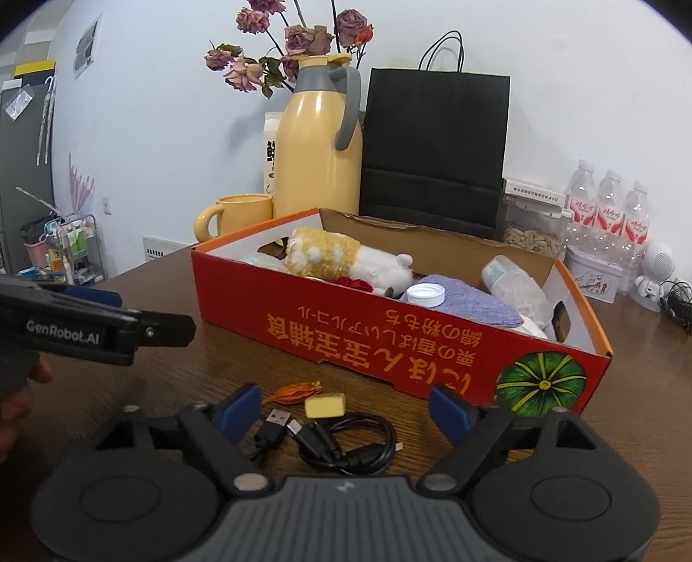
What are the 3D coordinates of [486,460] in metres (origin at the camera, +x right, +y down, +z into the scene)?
(0.032, 0.034, 0.064)

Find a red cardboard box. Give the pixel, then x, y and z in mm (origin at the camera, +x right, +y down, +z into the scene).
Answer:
[346,342], at (0, 20, 218)

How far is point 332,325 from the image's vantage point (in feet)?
0.711

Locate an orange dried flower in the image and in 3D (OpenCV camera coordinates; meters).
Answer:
(294,394), at (-0.034, 0.052, 0.199)

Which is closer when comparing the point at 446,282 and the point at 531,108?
the point at 446,282

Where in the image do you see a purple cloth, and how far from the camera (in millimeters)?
[476,307], 217 millimeters

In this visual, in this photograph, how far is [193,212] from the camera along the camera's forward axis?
93.0 centimetres

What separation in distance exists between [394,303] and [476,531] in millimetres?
152

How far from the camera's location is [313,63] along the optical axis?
1.223 feet

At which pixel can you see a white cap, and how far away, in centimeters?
[426,295], 23.9 centimeters

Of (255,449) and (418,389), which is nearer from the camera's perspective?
(255,449)

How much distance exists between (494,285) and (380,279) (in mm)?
115

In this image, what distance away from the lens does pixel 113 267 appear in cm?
134.9

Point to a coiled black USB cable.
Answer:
(342, 441)

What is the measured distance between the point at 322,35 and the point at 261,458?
579 millimetres

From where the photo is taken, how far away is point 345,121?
1.235 ft

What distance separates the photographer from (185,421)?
76 millimetres

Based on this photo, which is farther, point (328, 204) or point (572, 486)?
point (328, 204)

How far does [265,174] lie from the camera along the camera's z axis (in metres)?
0.552

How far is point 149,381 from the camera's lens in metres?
0.206

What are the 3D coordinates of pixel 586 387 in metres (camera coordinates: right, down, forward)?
(0.147, 0.047, 0.154)

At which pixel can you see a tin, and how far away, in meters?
[593, 277], 0.407 meters

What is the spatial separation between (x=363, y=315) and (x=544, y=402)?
0.430ft
